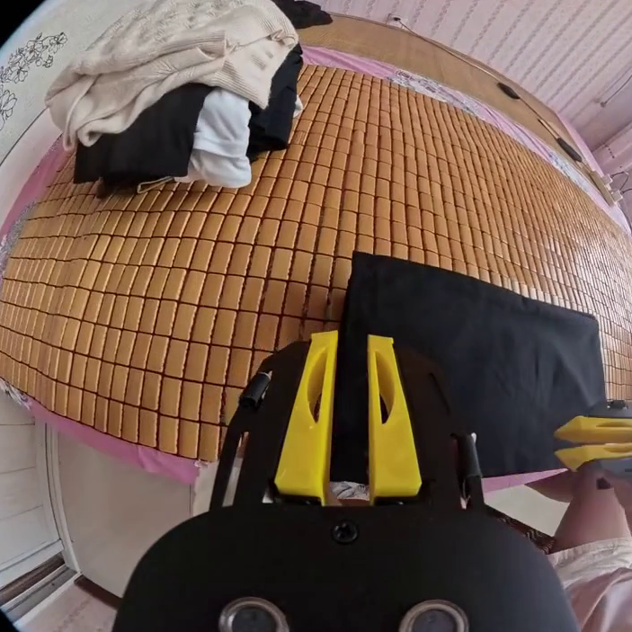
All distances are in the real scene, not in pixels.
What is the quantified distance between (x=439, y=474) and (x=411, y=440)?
1.4 cm

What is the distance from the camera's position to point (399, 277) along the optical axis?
25.0 cm

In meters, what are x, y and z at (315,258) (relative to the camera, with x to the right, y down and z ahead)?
(-0.002, -0.062, 0.271)

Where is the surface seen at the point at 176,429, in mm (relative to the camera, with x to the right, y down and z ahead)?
(-136, 103, 208)

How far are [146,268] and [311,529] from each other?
0.978ft

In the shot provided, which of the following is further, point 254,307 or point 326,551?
point 254,307

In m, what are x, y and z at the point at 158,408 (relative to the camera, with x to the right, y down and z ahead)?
(-0.155, 0.085, 0.211)

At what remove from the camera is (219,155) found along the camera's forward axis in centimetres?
21.5

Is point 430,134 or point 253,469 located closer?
point 253,469

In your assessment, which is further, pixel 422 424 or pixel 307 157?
pixel 307 157

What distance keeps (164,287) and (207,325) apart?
68 mm

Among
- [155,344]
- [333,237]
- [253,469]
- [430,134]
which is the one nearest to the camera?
[253,469]

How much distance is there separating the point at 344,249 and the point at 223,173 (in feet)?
0.515

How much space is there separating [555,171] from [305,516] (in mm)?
975

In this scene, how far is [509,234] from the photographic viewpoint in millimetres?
339

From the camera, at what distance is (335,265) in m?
0.272

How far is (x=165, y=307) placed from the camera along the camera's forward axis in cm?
24.0

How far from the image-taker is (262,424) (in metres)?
0.077

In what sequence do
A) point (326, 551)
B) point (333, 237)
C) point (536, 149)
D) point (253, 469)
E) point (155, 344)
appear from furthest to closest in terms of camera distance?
point (536, 149) → point (333, 237) → point (155, 344) → point (253, 469) → point (326, 551)

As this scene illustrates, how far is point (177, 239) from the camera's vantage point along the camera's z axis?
262 millimetres

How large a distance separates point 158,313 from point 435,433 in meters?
0.267

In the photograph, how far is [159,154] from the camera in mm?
183

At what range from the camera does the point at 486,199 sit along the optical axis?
354mm
